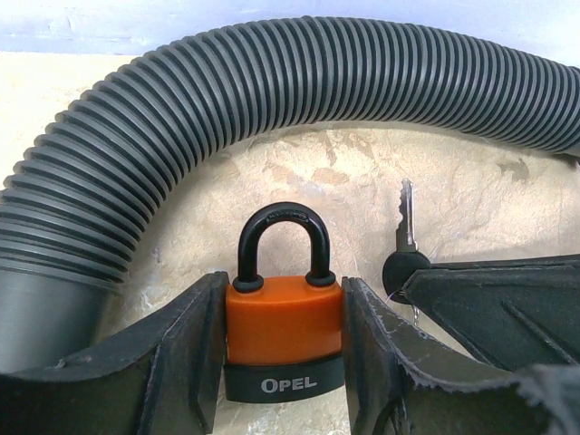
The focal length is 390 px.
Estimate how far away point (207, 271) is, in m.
0.167
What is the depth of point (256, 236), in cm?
13.0
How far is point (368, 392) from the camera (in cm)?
8.8
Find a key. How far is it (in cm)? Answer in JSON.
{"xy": [405, 262], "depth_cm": 16.6}
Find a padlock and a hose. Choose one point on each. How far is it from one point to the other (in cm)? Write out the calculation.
Padlock: pixel (282, 308), depth ~ 12.9 cm
Hose: pixel (253, 77), depth ~ 15.1 cm
Offset in the image plane ~ 8.5 cm
Depth offset = 15.1 - 12.9 = 2.2 cm
Straight-line distance = sqrt(offset in the image plane**2 + depth offset**2) = sqrt(8.5**2 + 2.2**2) = 8.8 cm
